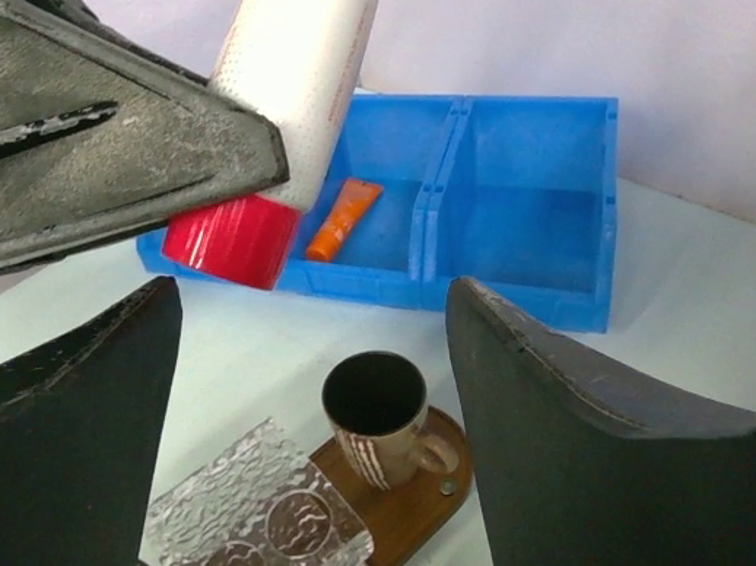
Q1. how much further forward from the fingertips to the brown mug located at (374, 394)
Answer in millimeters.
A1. About 97 millimeters

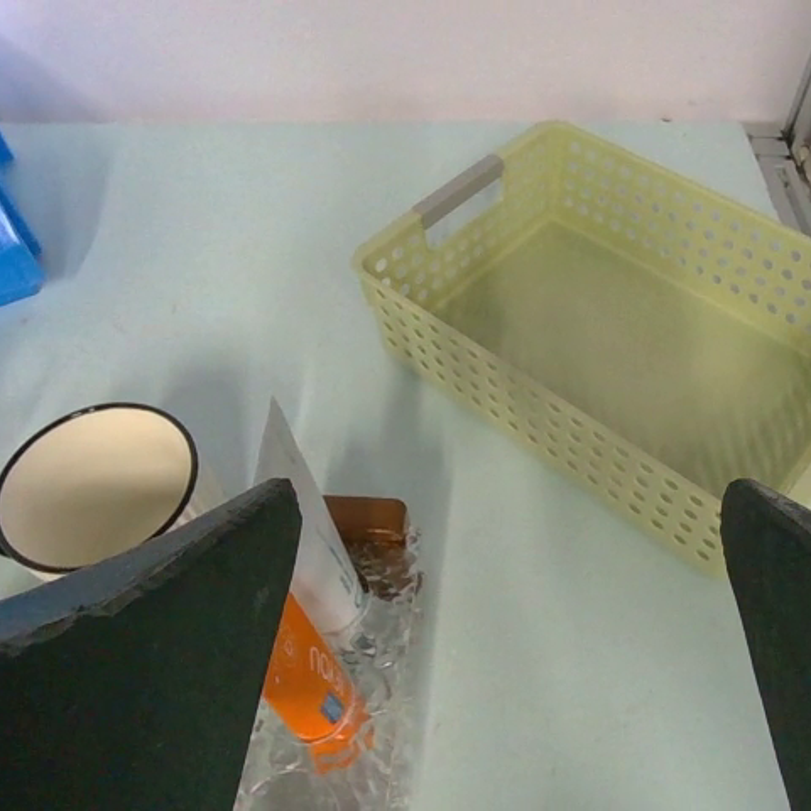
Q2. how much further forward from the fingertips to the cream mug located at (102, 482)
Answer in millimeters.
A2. About 119 millimeters

